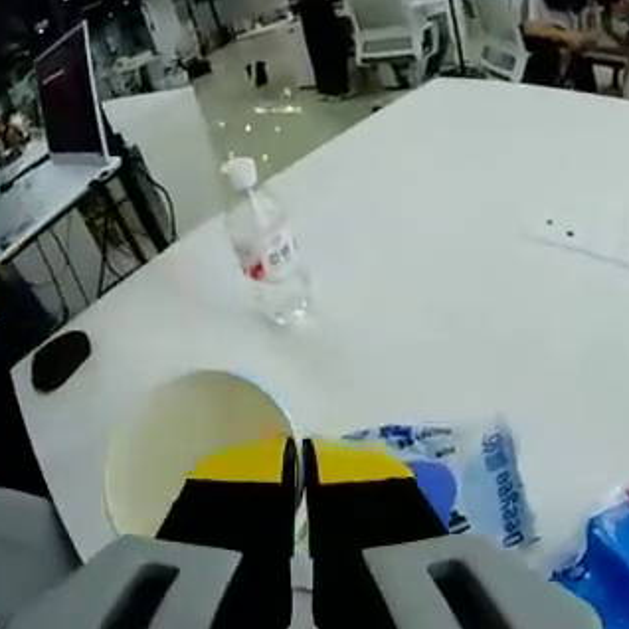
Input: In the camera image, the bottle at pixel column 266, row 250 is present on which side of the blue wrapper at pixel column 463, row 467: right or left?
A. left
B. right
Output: A. left
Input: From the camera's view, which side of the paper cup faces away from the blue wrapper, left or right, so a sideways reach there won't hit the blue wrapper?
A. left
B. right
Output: A. left
